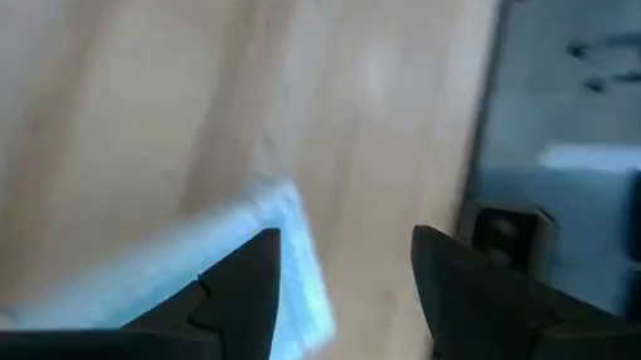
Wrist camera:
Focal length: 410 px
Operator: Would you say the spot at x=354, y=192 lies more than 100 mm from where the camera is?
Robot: Yes.
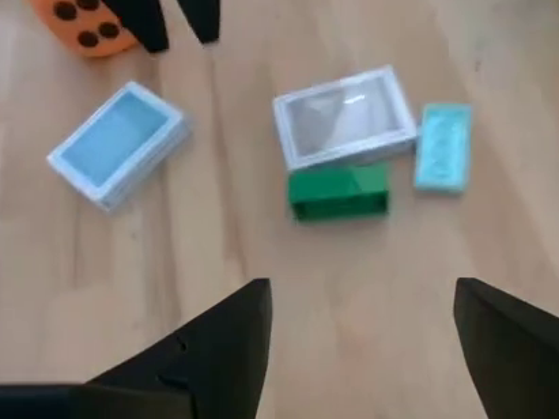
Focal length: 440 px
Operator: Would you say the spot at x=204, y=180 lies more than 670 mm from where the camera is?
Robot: No.
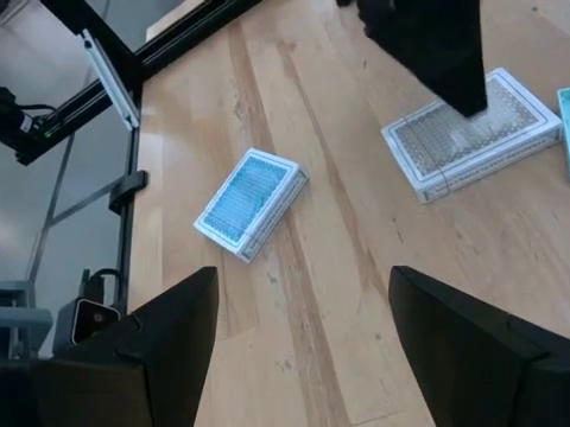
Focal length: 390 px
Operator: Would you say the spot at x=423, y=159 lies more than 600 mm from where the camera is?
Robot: No.
